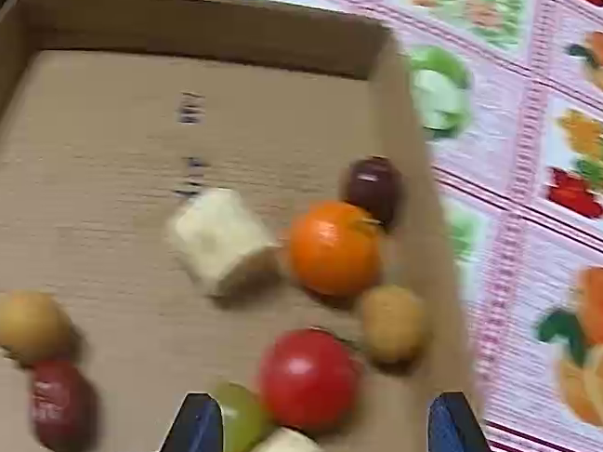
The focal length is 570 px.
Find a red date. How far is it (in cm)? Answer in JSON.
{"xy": [62, 405], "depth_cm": 16.6}
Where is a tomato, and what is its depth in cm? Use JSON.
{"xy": [308, 378], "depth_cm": 17.9}
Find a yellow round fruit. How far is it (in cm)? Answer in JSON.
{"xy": [32, 326], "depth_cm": 17.3}
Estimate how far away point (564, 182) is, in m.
0.300
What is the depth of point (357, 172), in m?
0.241
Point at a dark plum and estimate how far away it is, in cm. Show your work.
Position in the image: (373, 190)
Endpoints: (349, 168), (399, 205)
Apparent size = √((399 − 349)² + (205 − 168)²) = 62 px
Physical size ≈ 2.7 cm
Depth = focal length × physical size / apparent size = 570 × 2.7 / 62 = 24.8 cm
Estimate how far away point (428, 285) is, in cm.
21.8
